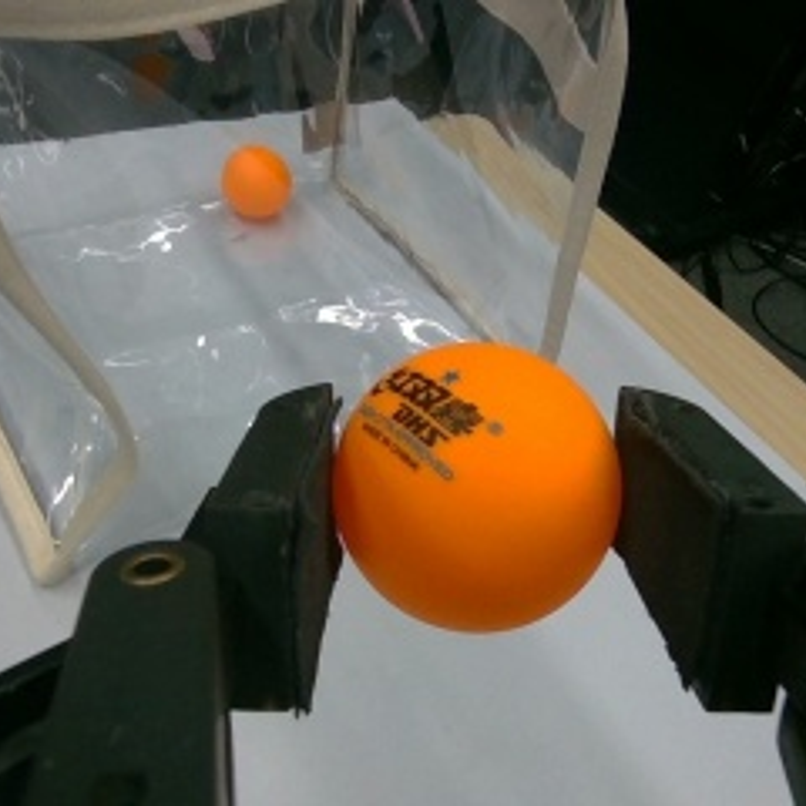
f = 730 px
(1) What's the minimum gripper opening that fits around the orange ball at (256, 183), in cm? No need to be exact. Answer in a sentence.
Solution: The real width of the orange ball at (256, 183) is roughly 4 centimeters.
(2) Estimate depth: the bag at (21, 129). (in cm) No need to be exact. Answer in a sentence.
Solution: The bag at (21, 129) lies at roughly 41 centimeters from the camera.
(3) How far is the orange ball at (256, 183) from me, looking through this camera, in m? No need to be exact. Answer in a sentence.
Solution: The camera is separated from the orange ball at (256, 183) by 0.41 meters.
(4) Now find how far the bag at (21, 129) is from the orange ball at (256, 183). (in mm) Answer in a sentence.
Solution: The distance of the orange ball at (256, 183) from the bag at (21, 129) is about 138 millimeters.
